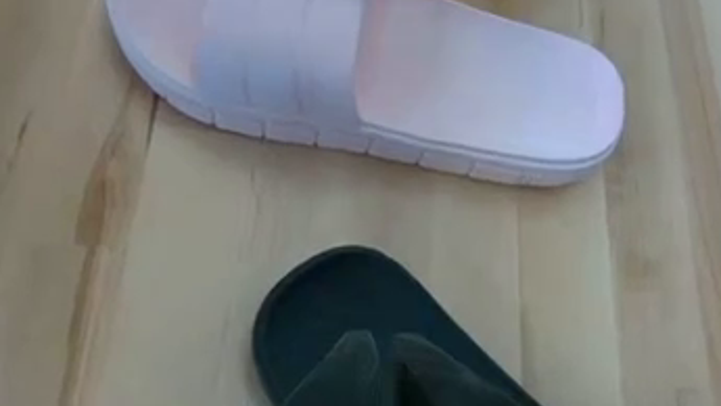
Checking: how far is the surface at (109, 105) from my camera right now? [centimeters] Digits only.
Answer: 31
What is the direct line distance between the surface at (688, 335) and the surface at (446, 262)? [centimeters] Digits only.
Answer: 12
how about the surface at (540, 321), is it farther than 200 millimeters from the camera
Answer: Yes
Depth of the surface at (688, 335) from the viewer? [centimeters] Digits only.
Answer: 32
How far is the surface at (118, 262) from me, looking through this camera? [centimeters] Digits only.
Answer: 28
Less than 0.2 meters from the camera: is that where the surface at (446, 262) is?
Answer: No
